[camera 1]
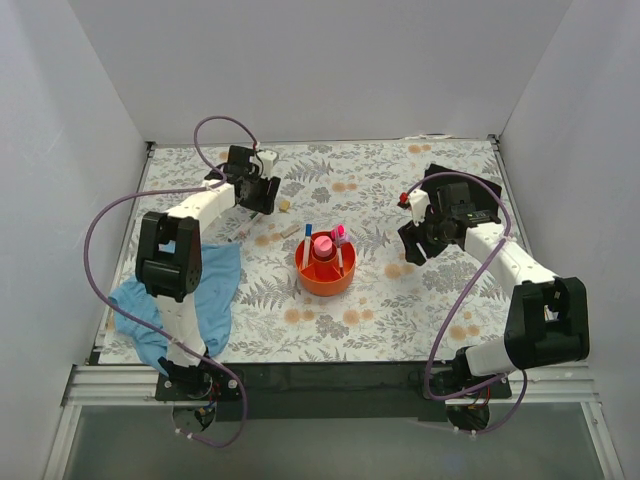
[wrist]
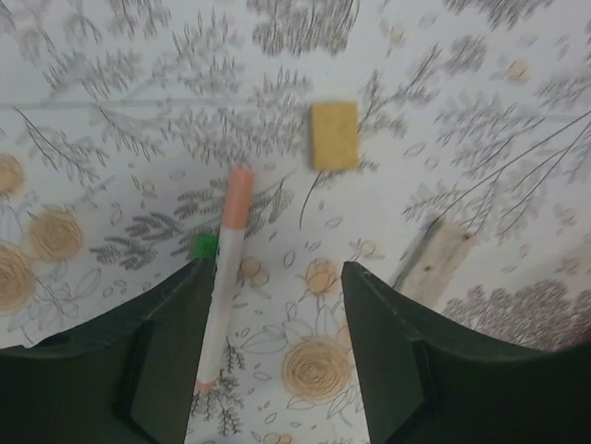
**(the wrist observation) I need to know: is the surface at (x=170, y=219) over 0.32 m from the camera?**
no

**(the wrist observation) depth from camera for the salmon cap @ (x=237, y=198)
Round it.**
about 0.19 m

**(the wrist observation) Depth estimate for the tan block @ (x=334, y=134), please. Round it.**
about 0.19 m

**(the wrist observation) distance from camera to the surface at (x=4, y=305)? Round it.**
about 0.21 m

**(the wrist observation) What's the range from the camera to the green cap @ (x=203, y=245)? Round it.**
about 0.20 m

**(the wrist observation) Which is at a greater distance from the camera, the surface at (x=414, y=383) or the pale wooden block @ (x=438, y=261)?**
the pale wooden block @ (x=438, y=261)

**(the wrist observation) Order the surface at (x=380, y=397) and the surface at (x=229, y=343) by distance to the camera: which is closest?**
the surface at (x=380, y=397)

